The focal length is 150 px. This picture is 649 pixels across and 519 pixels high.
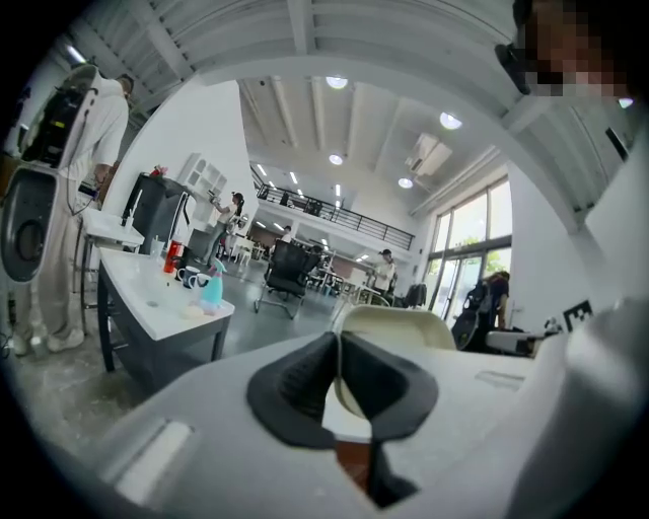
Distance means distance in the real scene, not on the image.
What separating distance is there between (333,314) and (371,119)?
19.104 feet

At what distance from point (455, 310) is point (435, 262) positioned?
200.5 cm

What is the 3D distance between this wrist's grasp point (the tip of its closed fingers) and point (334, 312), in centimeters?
295.8

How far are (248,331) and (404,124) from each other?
238.11 inches

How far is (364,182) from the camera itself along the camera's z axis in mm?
6304

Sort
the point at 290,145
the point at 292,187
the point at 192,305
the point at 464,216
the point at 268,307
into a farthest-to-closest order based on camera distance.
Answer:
the point at 292,187
the point at 290,145
the point at 464,216
the point at 268,307
the point at 192,305

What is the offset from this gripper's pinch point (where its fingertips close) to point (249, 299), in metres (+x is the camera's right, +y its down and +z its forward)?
(-1.122, 0.543, 1.806)

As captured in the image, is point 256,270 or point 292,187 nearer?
point 256,270

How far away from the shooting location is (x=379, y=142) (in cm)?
469.2

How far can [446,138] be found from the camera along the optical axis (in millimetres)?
3192

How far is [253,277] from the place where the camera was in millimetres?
3155

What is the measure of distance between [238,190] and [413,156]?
4.993m

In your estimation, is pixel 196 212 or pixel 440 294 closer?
pixel 196 212

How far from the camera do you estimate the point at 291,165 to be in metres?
6.334

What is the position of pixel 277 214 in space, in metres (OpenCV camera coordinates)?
(-2.246, -1.756, 6.079)

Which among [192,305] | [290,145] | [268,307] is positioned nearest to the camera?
[192,305]

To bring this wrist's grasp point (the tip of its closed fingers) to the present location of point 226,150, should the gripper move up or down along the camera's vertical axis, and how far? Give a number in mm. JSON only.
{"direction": "up", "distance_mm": 2288}

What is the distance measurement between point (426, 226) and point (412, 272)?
6.195 feet

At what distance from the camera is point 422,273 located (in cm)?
497.3

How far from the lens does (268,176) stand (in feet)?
26.146

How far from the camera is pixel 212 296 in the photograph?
1.789 ft

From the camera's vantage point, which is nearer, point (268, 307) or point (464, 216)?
point (268, 307)

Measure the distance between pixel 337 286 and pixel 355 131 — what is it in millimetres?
5628

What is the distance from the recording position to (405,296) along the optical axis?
516.3cm

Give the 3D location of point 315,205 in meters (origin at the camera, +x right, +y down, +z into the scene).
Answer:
(-0.660, -2.218, 6.425)

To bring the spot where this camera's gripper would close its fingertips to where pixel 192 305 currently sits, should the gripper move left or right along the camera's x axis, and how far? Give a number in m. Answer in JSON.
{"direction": "left", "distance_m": 0.528}

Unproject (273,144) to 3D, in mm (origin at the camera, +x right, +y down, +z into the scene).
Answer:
(-2787, -5404, 6157)
